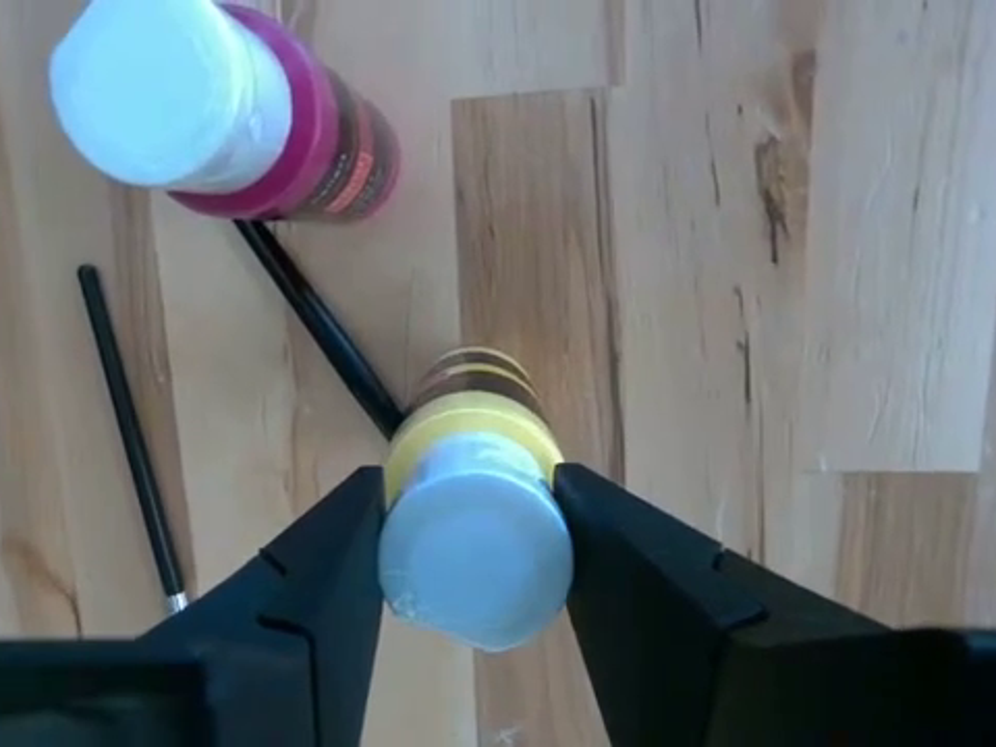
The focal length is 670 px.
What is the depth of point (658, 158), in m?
0.170
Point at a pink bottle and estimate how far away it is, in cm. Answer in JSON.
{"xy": [204, 111], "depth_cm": 8.7}
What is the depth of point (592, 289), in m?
0.179
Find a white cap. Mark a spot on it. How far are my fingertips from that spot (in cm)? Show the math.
Where the fingertips would meet: pixel (478, 488), depth ≈ 10.9 cm
White cap: pixel (476, 540), depth ≈ 9.0 cm
Ahead = object depth - fingertip depth = 9.0 - 10.9 = -1.9 cm
Right of the fingertips ≈ -0.2 cm
Down from the fingertips ≈ 0.4 cm
Straight-line distance = √(ahead² + right² + down²) = √((-1.9)² + (-0.2)² + 0.4²) = 2.0 cm
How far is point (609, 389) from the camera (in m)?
0.183
